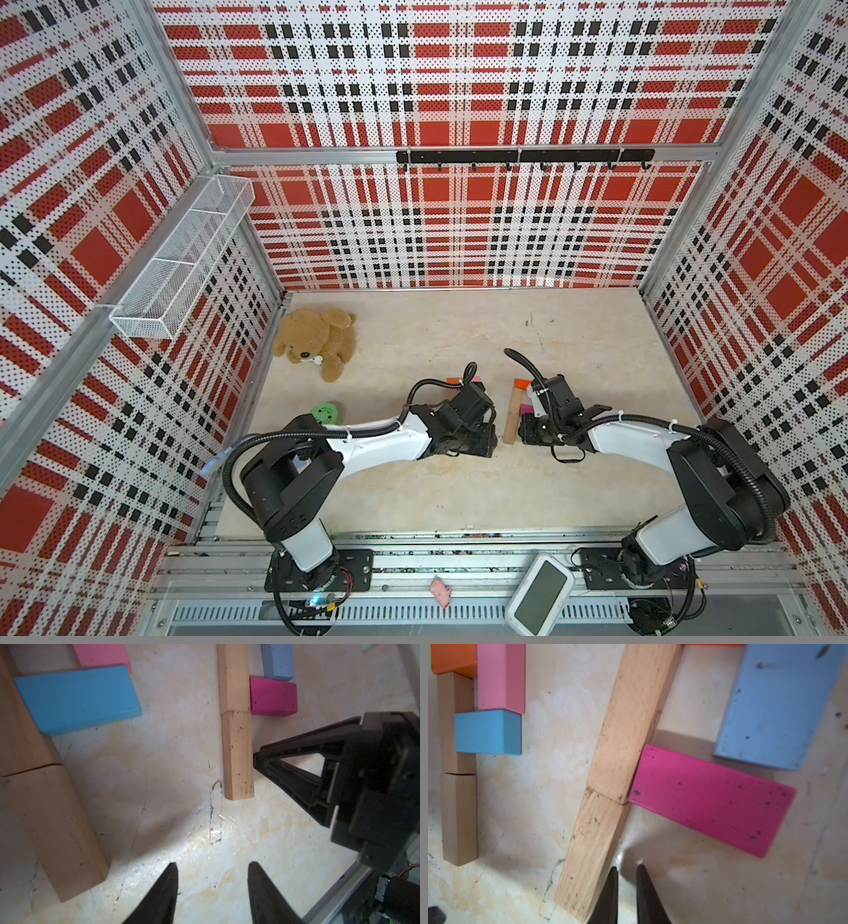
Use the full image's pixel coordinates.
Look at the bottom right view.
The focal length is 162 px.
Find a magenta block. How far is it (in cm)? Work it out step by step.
Position in the image: (709, 802)
Opposite edges: (699, 831), (720, 765)
Size in pixels = √((720 - 699)² + (831 - 765)²) = 69 px
True size ≈ 2.8 cm
Depth = focal length × true size / size in pixels = 162 × 2.8 / 69 = 6.6 cm
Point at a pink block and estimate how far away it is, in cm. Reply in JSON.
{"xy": [499, 677], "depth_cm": 10.7}
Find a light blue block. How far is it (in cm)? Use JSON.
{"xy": [777, 706], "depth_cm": 5.9}
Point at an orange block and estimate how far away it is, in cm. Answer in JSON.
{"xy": [453, 657], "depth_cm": 12.3}
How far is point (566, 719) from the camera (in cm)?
10.9
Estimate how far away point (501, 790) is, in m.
0.137
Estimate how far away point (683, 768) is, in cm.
7.2
